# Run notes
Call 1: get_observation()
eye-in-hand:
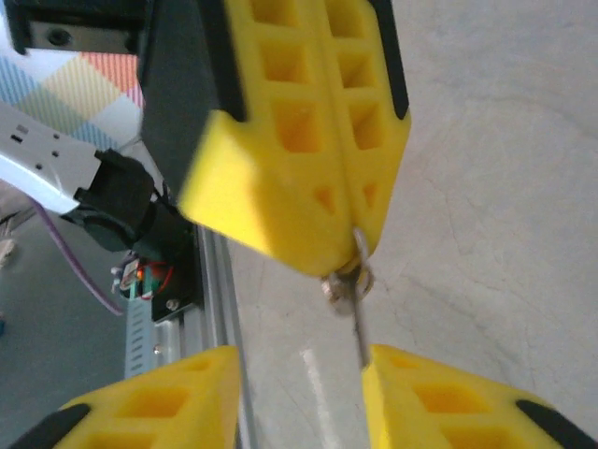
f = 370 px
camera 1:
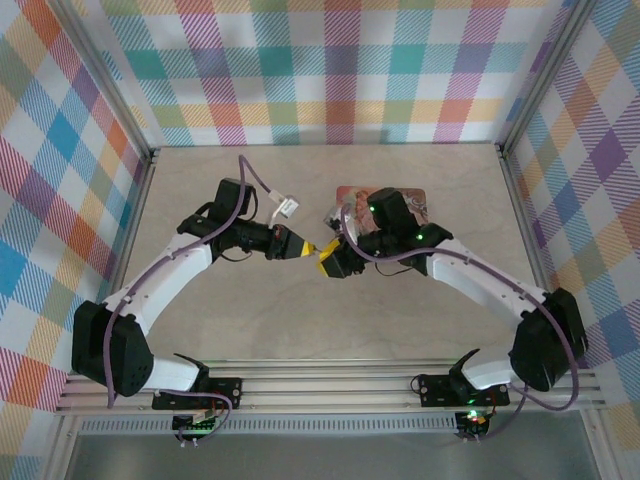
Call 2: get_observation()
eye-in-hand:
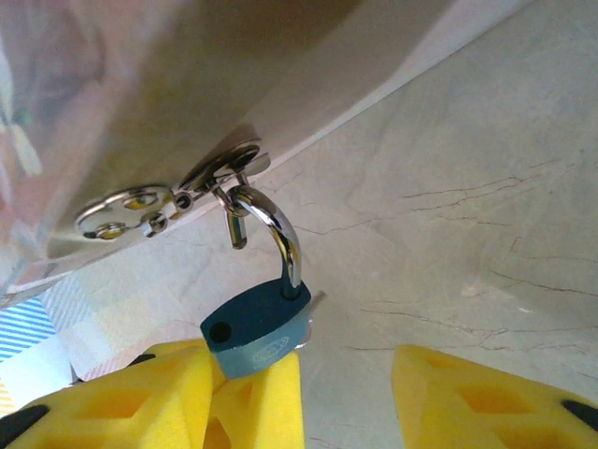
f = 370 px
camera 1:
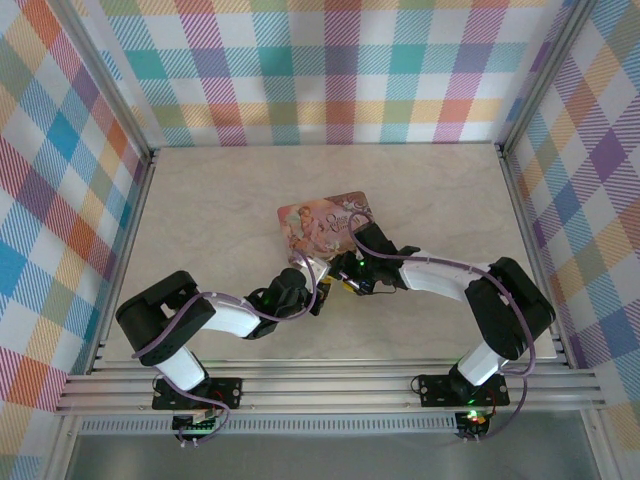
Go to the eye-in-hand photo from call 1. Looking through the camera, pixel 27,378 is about 49.5 centimeters away.
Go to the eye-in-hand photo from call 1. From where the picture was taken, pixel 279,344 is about 34.1 centimeters away.
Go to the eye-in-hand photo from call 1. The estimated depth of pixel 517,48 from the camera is 37.2 centimeters.
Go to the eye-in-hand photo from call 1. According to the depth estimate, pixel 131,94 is 62.9 centimeters from the camera.
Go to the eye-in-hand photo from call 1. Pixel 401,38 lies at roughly 46.4 centimeters from the camera.
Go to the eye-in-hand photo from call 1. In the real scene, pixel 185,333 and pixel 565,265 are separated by 35.7 centimeters, point to point.
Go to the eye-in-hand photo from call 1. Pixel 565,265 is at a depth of 26.1 centimeters.
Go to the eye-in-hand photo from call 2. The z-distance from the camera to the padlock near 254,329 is 7.5 centimeters.
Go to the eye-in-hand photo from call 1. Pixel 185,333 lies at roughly 40.3 centimeters from the camera.
